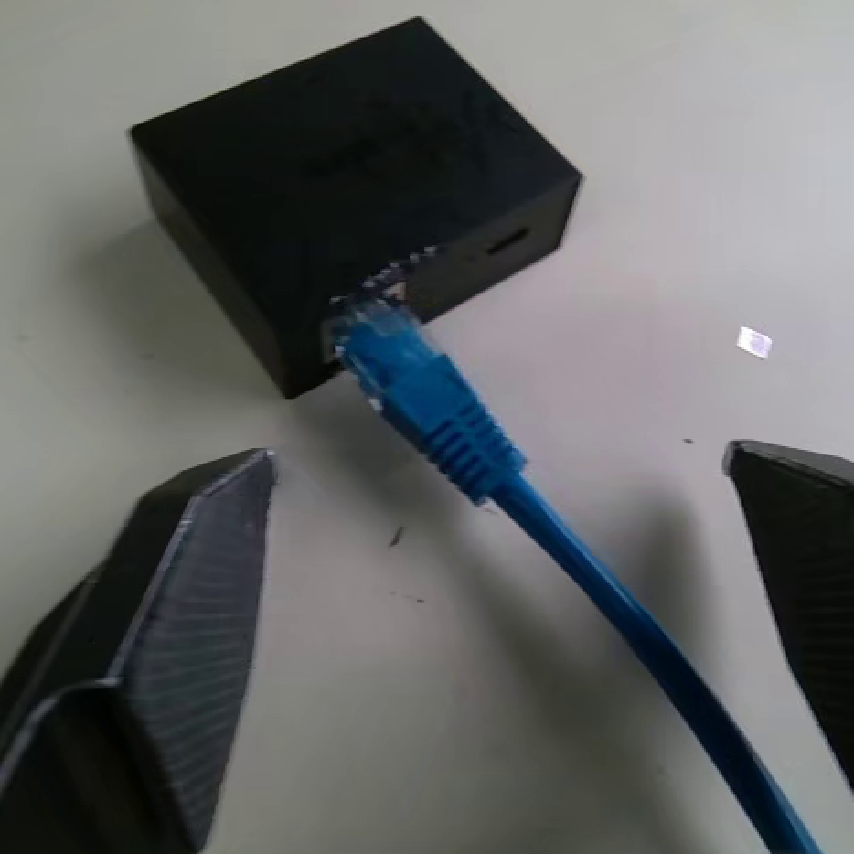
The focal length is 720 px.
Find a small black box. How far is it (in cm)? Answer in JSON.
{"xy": [370, 154], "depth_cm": 11.2}
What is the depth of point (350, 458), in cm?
11.0
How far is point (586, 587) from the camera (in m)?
0.09
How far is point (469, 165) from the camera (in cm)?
11.3
